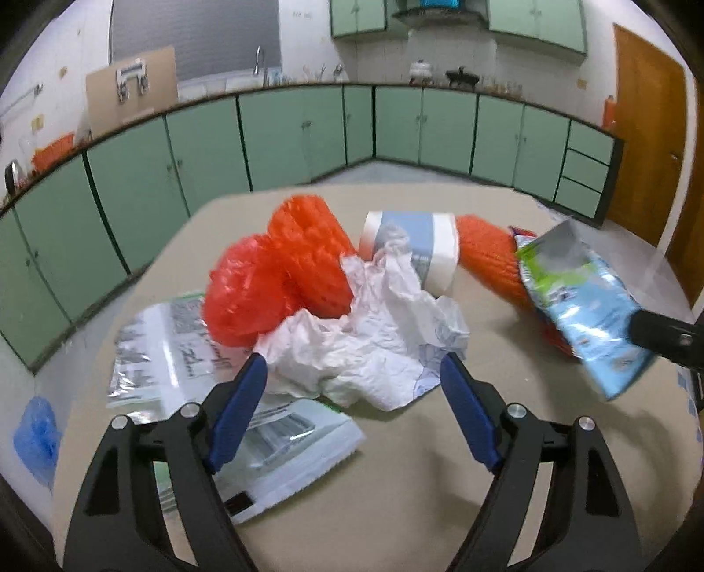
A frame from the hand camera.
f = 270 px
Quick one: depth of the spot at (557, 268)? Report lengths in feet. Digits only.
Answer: 0.4
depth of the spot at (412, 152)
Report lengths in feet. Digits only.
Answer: 6.9
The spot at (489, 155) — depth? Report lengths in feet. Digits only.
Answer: 5.6
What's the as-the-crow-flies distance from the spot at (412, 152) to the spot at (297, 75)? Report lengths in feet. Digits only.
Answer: 4.1
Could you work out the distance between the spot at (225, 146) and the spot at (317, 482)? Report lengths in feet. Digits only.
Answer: 5.1
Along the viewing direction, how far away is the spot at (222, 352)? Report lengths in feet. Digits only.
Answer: 0.5
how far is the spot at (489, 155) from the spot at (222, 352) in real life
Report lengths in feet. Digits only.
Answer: 7.2
